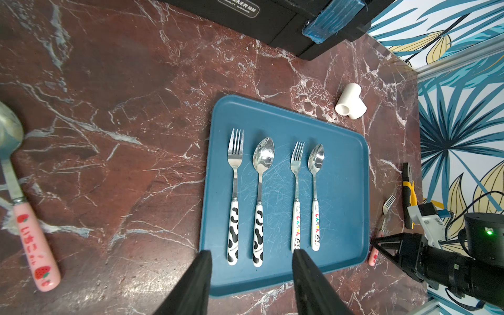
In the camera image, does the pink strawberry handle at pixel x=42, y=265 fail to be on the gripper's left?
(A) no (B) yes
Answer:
A
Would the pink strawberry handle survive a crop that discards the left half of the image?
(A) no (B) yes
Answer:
A
